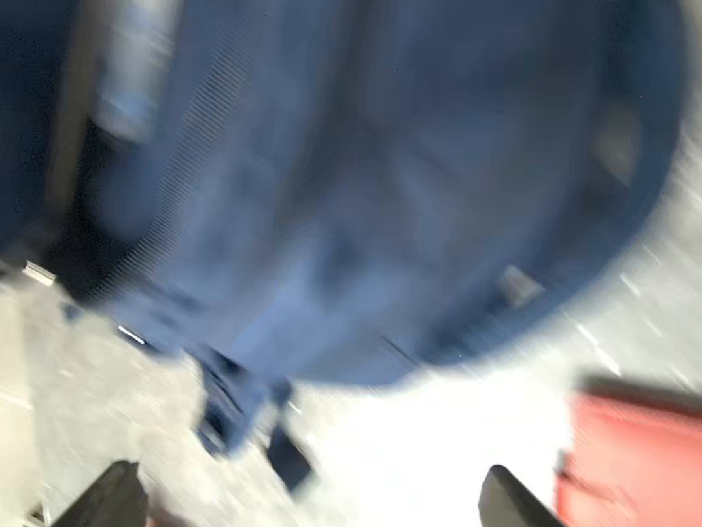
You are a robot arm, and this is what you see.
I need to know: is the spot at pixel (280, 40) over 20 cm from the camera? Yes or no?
No.
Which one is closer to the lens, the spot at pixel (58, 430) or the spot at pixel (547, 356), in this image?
spot at pixel (547, 356)
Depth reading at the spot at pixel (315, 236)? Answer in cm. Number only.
13.7
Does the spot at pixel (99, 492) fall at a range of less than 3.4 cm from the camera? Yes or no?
No.
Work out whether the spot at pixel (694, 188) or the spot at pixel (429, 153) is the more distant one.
spot at pixel (694, 188)
